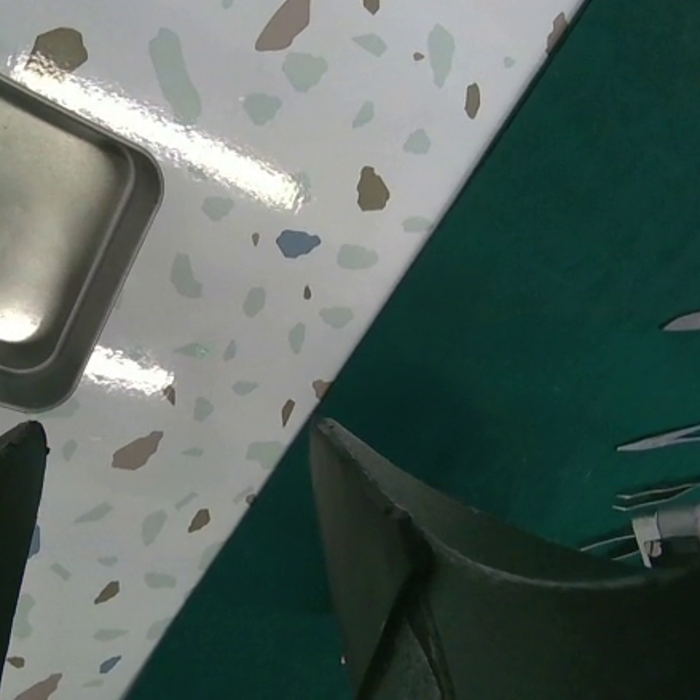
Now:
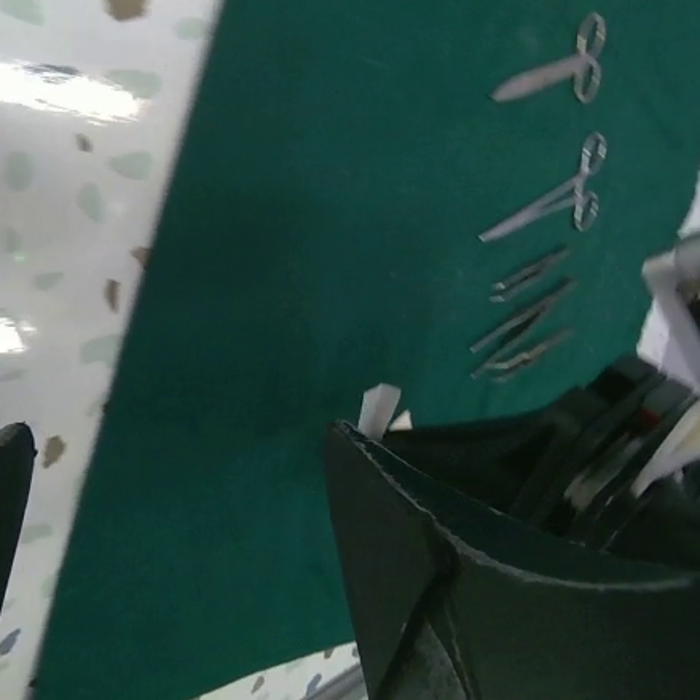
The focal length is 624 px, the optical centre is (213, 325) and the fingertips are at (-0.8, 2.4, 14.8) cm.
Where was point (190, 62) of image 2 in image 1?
[406, 250]
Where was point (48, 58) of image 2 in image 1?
[304, 226]
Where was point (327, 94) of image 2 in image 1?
[511, 296]
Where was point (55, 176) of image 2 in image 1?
[278, 312]
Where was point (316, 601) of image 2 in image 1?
out of view
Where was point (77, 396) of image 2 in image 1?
[233, 483]
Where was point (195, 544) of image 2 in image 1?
[281, 640]
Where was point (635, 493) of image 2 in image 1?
out of view
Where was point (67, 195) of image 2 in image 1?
[282, 328]
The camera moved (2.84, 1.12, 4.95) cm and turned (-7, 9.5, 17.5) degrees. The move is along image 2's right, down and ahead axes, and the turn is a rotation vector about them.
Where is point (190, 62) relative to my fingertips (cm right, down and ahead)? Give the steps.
In image 1: (406, 250)
Lens distortion: small
Corrected for the turn = (406, 250) rotated by (7, -9.5, -17.5) degrees = (260, 137)
Parallax in y = 137 - 62 = 75 px
Pixels from centre = 137 - 325 = -188 px
Depth = (focal length × move down - pixels from centre × move ahead) / parallax = (624 × 1.12 - (-188) × 4.95) / 75 = (698.88 - (-930.6)) / 75 = 1629.48 / 75 = 21.7 cm
Right of the camera = (x - centre x) × depth / focal length = (190 - 213) × 21.7 / 624 = -0.8 cm
Down from the camera = (y - centre y) × depth / focal length = (62 - 325) × 21.7 / 624 = -9.1 cm
Offset = (right, down, depth) - fingertips = (-0.8, -9.1, 21.7) - (-0.8, 2.4, 14.8) = (0.0, -11.5, 6.9) cm
Is that point where the fingertips would close? no
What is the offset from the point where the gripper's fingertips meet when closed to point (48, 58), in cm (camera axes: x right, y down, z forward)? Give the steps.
In image 1: (304, 226)
Lens distortion: small
Corrected for the turn = (304, 226) rotated by (7, -9.5, -17.5) degrees = (156, 140)
Parallax in x = 156 - 48 = 108 px
Pixels from centre = 156 - 213 = -57 px
Depth = (focal length × move right - pixels from centre × move ahead) / parallax = (624 × 2.84 - (-57) × 4.95) / 108 = (1772.16 - (-282.15)) / 108 = 2054.31 / 108 = 19.0 cm
Right of the camera = (x - centre x) × depth / focal length = (48 - 213) × 19.0 / 624 = -5.0 cm
Down from the camera = (y - centre y) × depth / focal length = (58 - 325) × 19.0 / 624 = -8.1 cm
Offset = (right, down, depth) - fingertips = (-5.0, -8.1, 19.0) - (-0.8, 2.4, 14.8) = (-4.2, -10.5, 4.2) cm
Is that point where the fingertips would close? no
